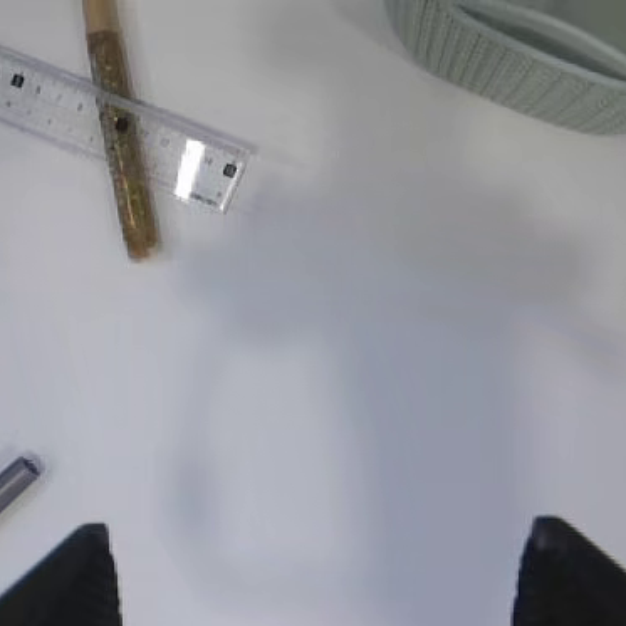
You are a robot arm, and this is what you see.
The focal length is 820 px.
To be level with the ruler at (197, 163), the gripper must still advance 257 millimeters.
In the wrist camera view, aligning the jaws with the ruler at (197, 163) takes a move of 45 millimeters to the left and 8 millimeters up.
